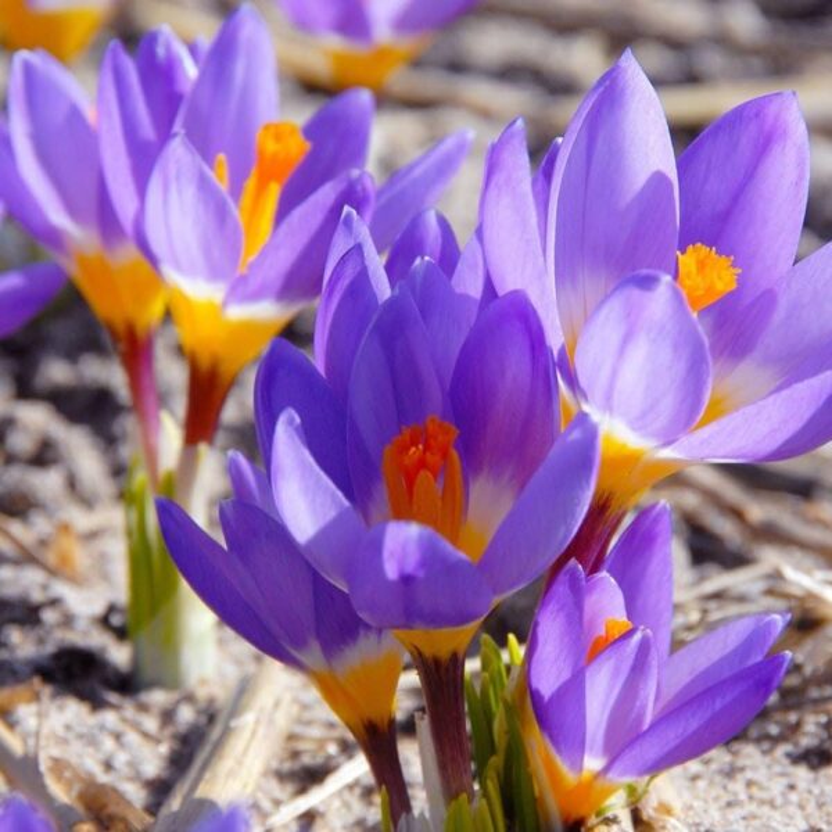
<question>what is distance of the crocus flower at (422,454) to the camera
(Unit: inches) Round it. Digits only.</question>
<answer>13</answer>
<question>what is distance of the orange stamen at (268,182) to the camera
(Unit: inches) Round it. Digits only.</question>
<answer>16</answer>
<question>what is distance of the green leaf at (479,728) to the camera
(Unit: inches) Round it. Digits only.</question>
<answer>14</answer>
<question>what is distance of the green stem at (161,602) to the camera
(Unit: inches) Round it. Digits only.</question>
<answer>17</answer>
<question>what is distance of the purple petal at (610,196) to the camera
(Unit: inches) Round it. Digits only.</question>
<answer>13</answer>
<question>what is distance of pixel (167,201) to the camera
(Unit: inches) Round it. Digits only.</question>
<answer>15</answer>
